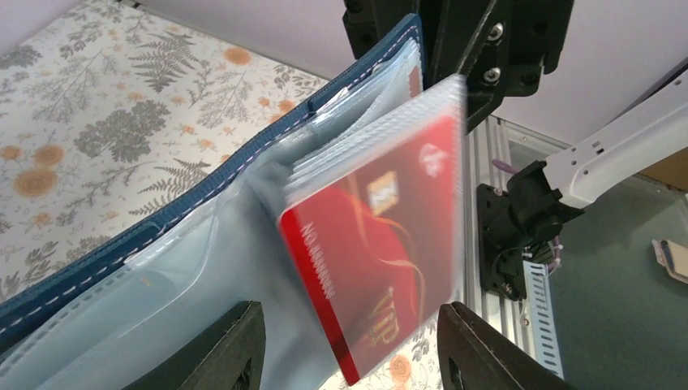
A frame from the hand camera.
Q: The spot at (78, 287) and the spot at (208, 292): distance?
A) 5.3 cm B) 0.6 cm C) 2.6 cm D) 1.3 cm
A: C)
Q: The spot at (325, 141) and the spot at (570, 314): distance?
A) 26.8 cm B) 58.7 cm C) 128.6 cm
A: B)
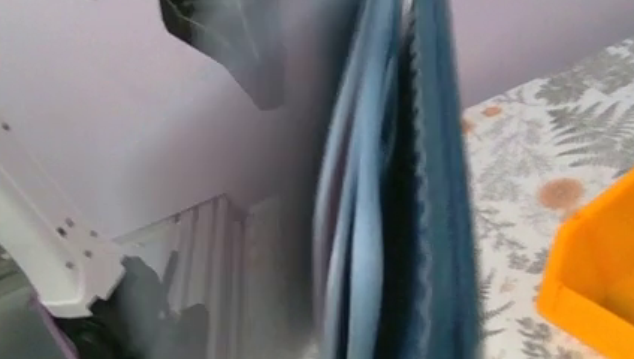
Q: The spot at (168, 247) and the spot at (545, 112): distance?
A) 23.0 cm B) 47.9 cm
A: B)
Q: The spot at (510, 202) and the spot at (121, 27): distance?
A) 46.6 cm B) 21.6 cm
A: A)
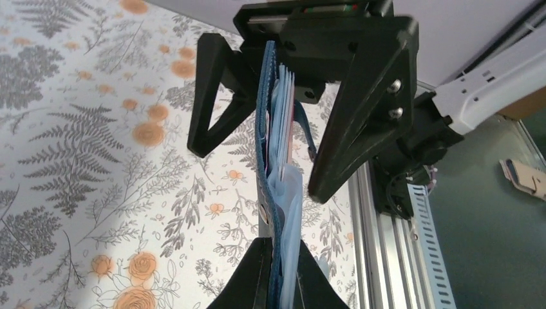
Q: The spot at (490, 297) and the spot at (507, 239): distance?
A) 30.5 cm B) 14.8 cm C) 7.2 cm D) 62.8 cm
A: B)
Q: The spot at (37, 113) and the spot at (325, 115): distance?
A) 43.9 cm B) 83.8 cm C) 12.1 cm D) 23.0 cm
A: A)
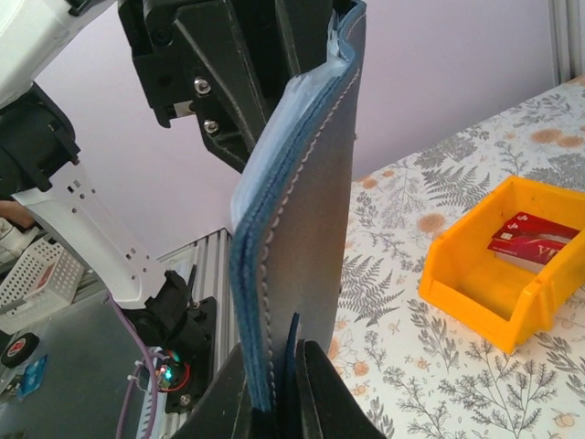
Q: The spot at (505, 82) and the spot at (185, 343): distance?
A) 73.3 cm B) 14.0 cm C) 42.2 cm D) 24.3 cm
A: A)
Q: The spot at (135, 112) and the spot at (188, 263): distance?
A) 31.2 cm B) 49.7 cm
A: A)
